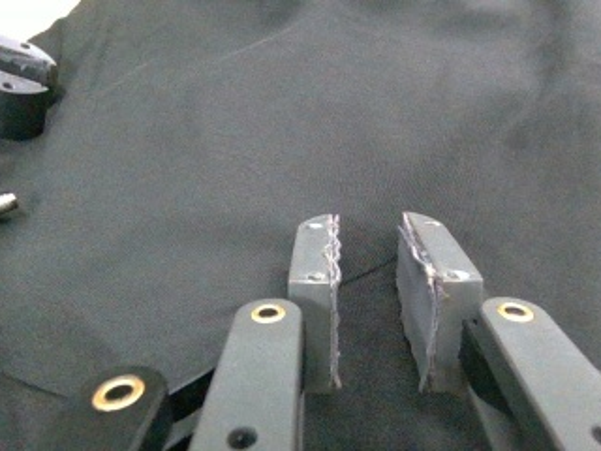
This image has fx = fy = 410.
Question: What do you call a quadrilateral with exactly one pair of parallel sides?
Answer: A trapezoid (or trapezium)

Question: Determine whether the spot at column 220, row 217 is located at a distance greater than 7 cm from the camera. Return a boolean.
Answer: True

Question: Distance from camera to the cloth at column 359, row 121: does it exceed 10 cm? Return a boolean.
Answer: True

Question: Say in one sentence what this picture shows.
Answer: The picture shows an open, empty grey gripper over a dark cloth, with a few objects partly visible at the left edge.

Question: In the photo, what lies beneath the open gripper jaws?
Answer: A dark grey cloth lies beneath the gripper jaws.

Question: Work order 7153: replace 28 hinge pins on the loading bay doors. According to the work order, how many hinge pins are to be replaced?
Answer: The work order calls for 28 hinge pins to be replaced.

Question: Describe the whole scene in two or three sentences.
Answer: A grey gripper with two open jaws reaches in from the bottom of the photo over a dark grey, slightly wrinkled cloth. Nothing is held between the jaws, whose inner faces have rough, ragged edges. At the left edge, parts of a dark object and a small metallic piece are visible, and the top left corner is bright white.

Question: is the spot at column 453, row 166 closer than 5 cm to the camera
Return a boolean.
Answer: False

